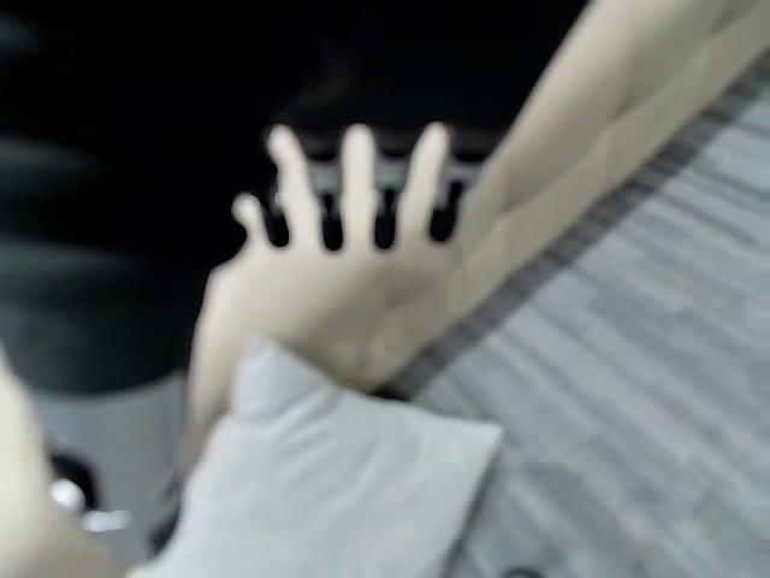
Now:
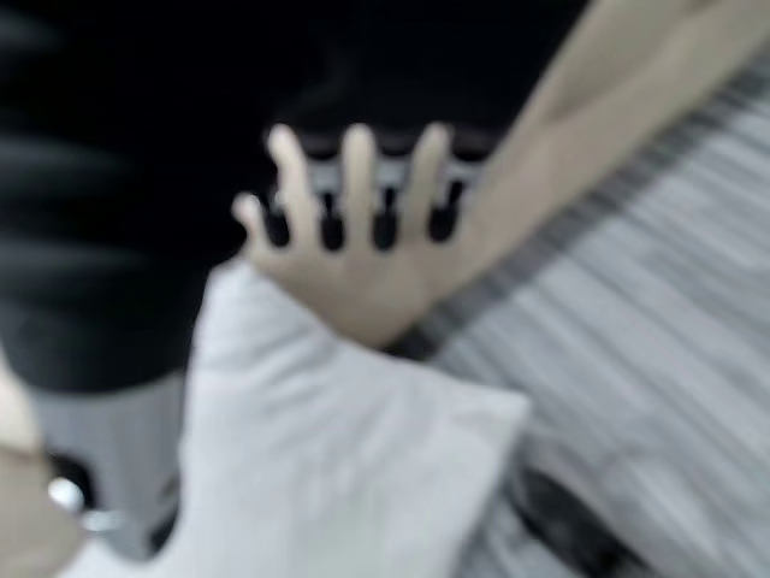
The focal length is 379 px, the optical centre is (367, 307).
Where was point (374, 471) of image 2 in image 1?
[373, 495]
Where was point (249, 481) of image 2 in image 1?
[279, 507]
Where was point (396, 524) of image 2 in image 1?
[393, 538]
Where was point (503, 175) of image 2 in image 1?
[463, 254]
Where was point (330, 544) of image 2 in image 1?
[341, 556]
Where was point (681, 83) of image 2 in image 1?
[603, 170]
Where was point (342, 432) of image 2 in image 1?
[347, 466]
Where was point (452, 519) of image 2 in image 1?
[439, 533]
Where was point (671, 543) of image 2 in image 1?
[622, 546]
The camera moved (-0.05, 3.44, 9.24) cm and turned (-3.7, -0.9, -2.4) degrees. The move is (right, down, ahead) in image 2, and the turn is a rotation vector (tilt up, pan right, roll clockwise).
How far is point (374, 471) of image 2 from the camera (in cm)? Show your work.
In image 1: (373, 495)
Lens distortion: small
With the camera's turn undone = (373, 495) rotated by (3.7, 0.9, 2.4) degrees = (372, 466)
Parallax in y = 466 - 471 = -5 px, too small to triangulate
Depth by eye ~ 29.4 cm
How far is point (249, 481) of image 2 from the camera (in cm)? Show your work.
In image 1: (279, 507)
Lens distortion: small
With the camera's turn undone = (279, 507) rotated by (3.7, 0.9, 2.4) degrees = (280, 473)
Parallax in x = 280 - 249 = 31 px
Pixels from centre = 280 - 367 = -87 px
Depth = (focal length * move right - pixels from centre * move ahead) / parallax = (379 * (-0.05) - (-87) * 9.24) / 31 = (-18.95 - (-803.88)) / 31 = 784.93 / 31 = 25.3 cm
